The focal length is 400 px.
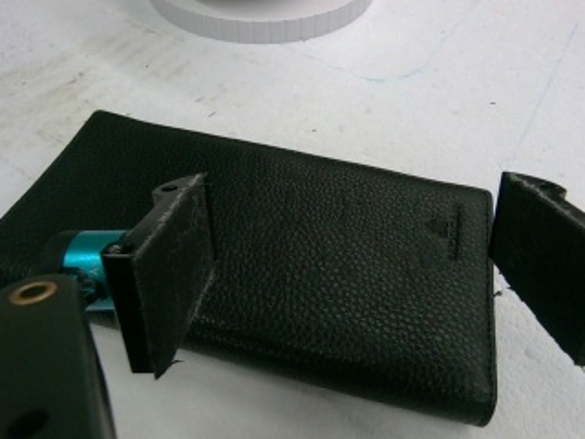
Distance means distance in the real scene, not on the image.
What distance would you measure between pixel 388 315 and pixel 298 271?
34mm

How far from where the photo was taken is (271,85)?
230 mm

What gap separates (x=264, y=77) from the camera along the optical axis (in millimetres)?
234

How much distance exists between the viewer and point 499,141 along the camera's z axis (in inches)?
7.92

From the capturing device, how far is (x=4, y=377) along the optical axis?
0.169ft

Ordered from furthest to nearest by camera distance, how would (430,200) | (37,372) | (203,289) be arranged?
(430,200) → (203,289) → (37,372)

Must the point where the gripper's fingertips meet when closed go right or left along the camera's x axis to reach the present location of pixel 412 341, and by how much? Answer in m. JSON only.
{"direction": "right", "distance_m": 0.021}

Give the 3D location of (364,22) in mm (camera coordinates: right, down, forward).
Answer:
(50, -135, 269)

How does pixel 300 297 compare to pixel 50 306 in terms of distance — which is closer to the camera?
pixel 50 306

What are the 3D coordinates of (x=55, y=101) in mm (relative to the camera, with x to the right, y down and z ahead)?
(-128, -64, 224)

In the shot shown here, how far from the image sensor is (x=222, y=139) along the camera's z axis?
180mm

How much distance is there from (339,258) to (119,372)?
0.284 ft

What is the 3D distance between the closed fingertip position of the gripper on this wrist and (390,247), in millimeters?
39

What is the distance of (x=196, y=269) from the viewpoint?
0.096 meters

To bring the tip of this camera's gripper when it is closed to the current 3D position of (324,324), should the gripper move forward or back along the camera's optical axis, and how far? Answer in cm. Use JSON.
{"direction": "forward", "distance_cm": 1.8}

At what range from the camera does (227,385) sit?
13.9 centimetres

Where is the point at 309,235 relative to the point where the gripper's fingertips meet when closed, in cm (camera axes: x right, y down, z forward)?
(-1.0, -0.1, 3.8)

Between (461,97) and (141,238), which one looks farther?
(461,97)

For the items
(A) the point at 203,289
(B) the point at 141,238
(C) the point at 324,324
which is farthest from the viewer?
(C) the point at 324,324

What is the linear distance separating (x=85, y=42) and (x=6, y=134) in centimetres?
8.3

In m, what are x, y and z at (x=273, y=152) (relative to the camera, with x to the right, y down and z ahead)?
(-0.008, -0.029, 0.175)

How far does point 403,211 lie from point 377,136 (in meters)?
0.064

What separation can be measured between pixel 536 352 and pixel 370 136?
0.123 m

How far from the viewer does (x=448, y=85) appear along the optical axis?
9.01 inches

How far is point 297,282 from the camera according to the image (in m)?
0.138

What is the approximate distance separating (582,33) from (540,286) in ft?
0.881
